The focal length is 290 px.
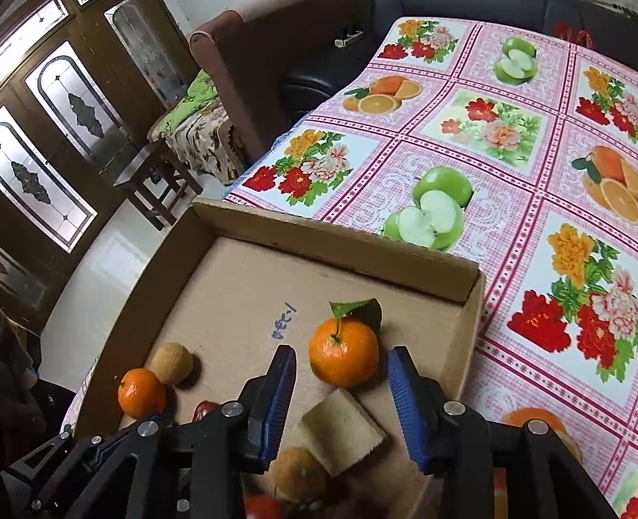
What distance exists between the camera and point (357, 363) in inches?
4.77

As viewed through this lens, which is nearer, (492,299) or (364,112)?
(492,299)

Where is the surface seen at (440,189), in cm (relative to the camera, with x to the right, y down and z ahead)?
(8.5, -5.1, 18.9)

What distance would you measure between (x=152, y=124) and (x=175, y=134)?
3.735ft

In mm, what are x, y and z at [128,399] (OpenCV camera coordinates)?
(-121, 84, 139)

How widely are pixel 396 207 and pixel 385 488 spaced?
17.2 cm

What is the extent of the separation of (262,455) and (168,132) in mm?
2204

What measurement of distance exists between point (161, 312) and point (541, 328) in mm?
254

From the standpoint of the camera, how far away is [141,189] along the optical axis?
4.627 ft

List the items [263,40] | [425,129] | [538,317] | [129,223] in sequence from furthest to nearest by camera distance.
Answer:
[129,223]
[263,40]
[425,129]
[538,317]

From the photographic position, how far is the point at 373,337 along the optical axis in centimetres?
12.8

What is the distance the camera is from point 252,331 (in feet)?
0.56

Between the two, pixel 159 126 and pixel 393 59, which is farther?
pixel 159 126

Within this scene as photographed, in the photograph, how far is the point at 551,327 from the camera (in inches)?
4.68

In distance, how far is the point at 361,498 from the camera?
105 millimetres

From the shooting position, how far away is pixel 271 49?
3.206ft

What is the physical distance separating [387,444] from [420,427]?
6.6cm

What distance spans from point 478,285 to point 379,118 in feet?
0.65

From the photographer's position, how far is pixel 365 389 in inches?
5.33

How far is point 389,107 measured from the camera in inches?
10.13

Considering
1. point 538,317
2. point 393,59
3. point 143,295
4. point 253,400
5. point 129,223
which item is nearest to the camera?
point 253,400

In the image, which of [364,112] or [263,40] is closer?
[364,112]

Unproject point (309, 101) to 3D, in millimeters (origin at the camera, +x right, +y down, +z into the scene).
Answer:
(-51, -655, 1090)
